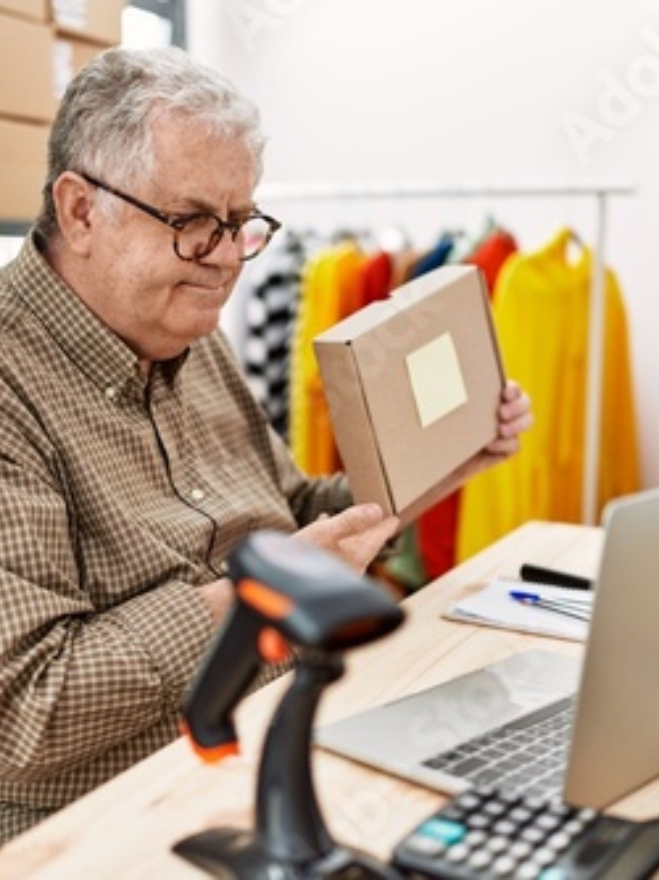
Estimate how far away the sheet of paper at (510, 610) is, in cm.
131.5
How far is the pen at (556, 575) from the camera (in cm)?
143.6
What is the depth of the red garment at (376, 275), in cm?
282.4
